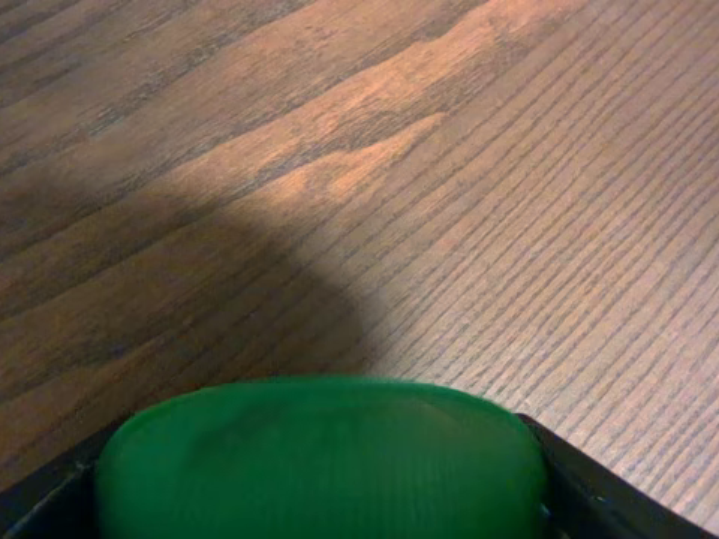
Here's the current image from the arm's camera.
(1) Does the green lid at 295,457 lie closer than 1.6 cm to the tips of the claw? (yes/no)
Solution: No.
